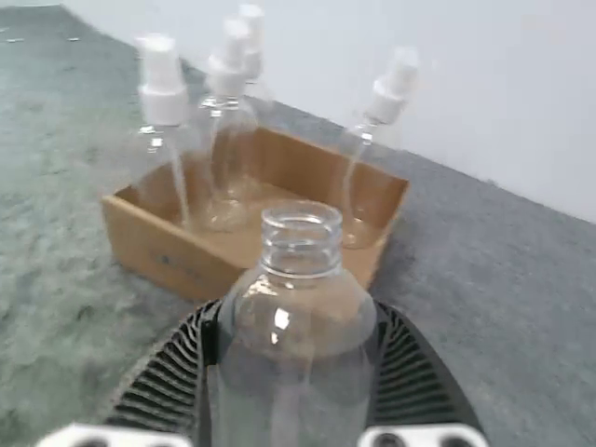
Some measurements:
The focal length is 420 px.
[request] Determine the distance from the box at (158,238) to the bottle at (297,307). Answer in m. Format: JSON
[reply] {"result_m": 0.160}
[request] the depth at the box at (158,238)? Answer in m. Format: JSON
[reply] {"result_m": 0.241}
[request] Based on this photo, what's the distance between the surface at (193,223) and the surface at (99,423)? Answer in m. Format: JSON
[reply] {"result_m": 0.251}
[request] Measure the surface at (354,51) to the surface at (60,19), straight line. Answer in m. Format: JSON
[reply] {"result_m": 0.461}
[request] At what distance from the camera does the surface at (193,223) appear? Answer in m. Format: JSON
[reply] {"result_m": 0.319}
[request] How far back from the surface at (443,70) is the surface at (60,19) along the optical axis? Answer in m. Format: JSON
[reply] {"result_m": 0.203}
